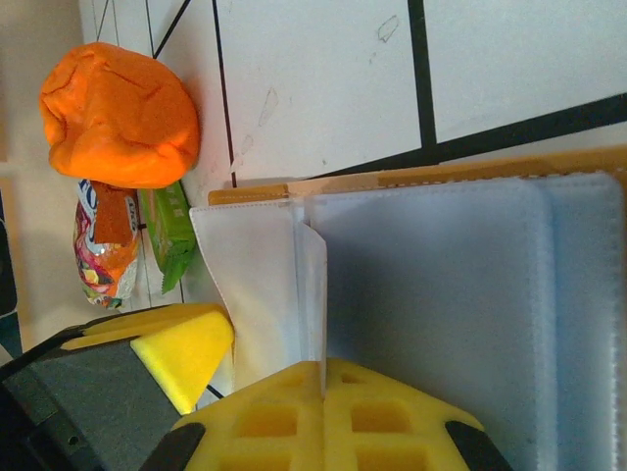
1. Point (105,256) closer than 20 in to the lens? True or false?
true
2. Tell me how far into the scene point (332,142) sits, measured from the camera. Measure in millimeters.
107 mm
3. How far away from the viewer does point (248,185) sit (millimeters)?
153 mm
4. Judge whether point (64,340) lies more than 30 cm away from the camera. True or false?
false
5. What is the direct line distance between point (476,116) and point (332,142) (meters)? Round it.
0.04 m
